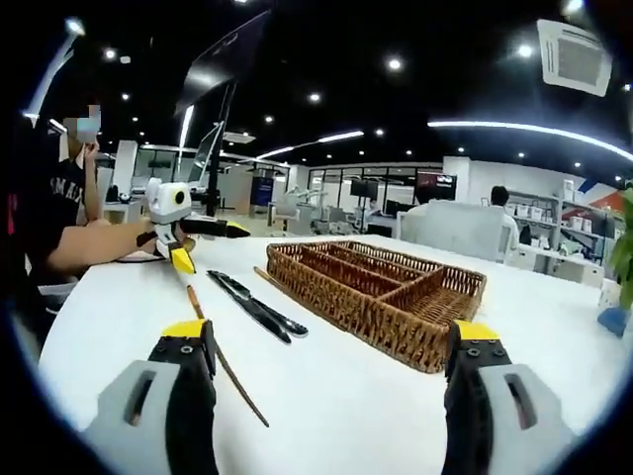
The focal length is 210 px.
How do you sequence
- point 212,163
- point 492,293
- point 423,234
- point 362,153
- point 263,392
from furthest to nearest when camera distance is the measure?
point 362,153 → point 423,234 → point 212,163 → point 492,293 → point 263,392

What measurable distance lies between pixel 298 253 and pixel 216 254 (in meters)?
0.210

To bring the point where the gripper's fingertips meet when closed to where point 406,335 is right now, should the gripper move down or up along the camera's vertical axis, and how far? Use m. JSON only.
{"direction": "down", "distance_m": 0.045}

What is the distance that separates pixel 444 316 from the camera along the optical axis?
0.251 metres

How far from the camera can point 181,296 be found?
0.231 metres

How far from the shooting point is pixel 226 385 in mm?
117

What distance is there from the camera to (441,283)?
14.34 inches

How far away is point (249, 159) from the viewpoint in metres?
5.167

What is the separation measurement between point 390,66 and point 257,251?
2837 mm

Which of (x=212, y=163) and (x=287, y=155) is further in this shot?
(x=287, y=155)

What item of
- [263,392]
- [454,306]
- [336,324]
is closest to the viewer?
[263,392]

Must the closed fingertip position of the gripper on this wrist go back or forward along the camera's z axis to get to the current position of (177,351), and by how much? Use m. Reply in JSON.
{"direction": "back", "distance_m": 0.066}

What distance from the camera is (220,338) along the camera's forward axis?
0.175 m

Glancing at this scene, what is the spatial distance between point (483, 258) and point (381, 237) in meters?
0.550

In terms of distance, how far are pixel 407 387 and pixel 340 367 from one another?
6.9cm

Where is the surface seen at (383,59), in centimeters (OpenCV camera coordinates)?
(70.6, -216.0, 190.0)

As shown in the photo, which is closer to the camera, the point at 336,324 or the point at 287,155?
the point at 336,324

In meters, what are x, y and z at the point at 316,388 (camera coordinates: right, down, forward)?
(-0.009, 0.132, 0.137)

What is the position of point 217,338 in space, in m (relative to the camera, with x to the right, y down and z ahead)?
(-0.115, 0.113, 0.173)

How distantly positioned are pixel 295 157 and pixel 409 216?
4.440m

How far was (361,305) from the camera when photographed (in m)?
0.211

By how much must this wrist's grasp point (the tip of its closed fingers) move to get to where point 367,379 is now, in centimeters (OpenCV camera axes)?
(2.5, 8.2, 2.5)

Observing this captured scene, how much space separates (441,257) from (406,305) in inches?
23.17

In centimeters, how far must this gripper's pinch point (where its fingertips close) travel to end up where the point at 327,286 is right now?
12.6

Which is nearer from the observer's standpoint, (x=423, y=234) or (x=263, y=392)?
(x=263, y=392)

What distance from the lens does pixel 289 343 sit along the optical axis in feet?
0.644

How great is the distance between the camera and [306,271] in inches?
11.25
